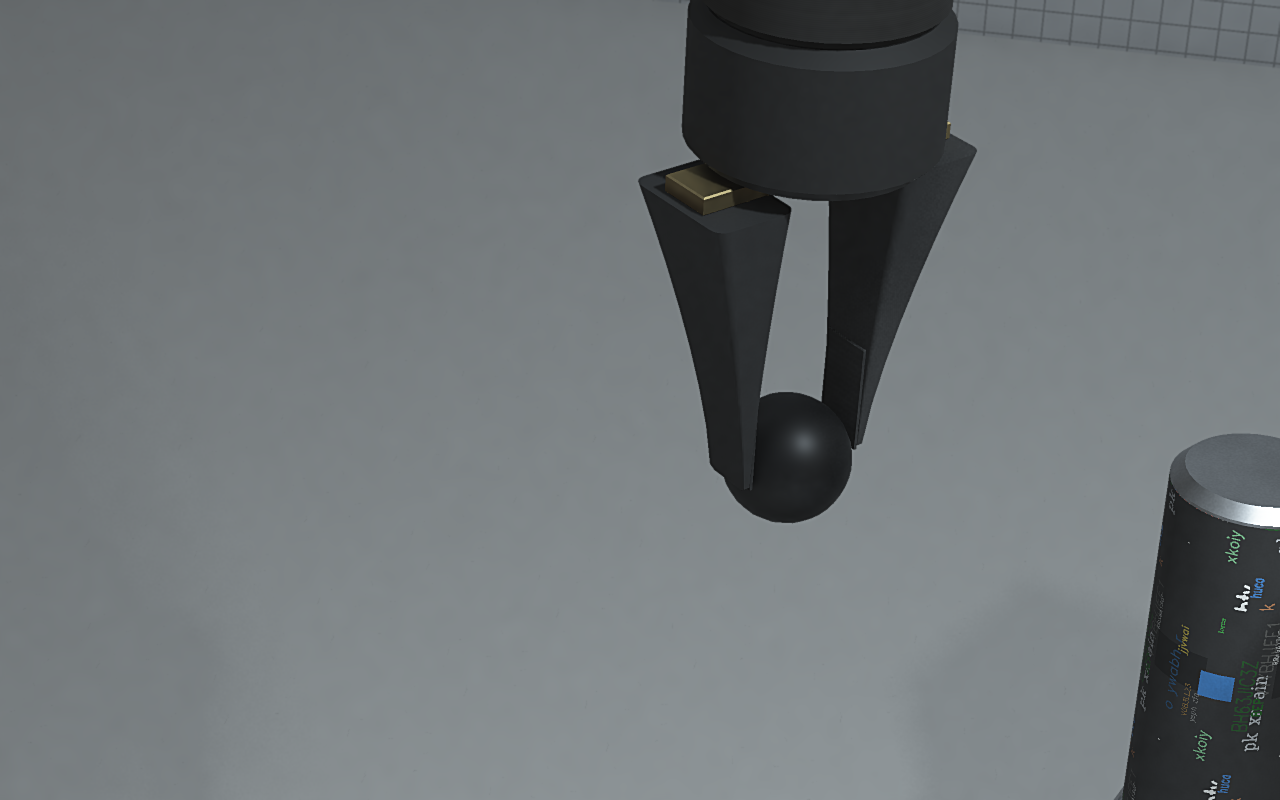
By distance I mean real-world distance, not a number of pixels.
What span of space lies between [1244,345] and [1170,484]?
95.15 inches

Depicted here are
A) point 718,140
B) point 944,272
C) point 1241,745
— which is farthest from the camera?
point 944,272

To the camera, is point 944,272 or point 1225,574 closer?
point 1225,574

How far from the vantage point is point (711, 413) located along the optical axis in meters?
0.788

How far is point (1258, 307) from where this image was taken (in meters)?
3.199

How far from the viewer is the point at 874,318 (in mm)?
790

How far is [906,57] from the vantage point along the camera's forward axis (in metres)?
0.704

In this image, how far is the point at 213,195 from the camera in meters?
3.426

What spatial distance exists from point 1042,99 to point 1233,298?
27.29 inches

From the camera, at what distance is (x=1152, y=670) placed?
30.98 inches

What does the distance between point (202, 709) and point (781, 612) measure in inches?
23.35

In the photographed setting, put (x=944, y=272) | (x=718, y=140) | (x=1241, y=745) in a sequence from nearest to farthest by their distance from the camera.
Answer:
(x=718, y=140) < (x=1241, y=745) < (x=944, y=272)

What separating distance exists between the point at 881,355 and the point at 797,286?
2427mm

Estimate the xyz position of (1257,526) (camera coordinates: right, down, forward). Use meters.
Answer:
(0.183, 0.037, 0.739)

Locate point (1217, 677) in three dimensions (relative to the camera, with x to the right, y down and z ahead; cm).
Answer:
(17.7, 8.5, 76.7)

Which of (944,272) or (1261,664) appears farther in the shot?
(944,272)

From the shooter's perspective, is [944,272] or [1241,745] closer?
[1241,745]

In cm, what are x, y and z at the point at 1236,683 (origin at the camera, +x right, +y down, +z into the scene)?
(18.3, 8.7, 76.6)

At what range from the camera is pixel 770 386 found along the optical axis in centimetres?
298.0

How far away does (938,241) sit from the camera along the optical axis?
10.996 feet

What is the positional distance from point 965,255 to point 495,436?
2.585 feet

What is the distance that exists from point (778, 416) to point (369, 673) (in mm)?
1694

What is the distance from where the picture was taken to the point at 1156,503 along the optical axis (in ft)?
9.062
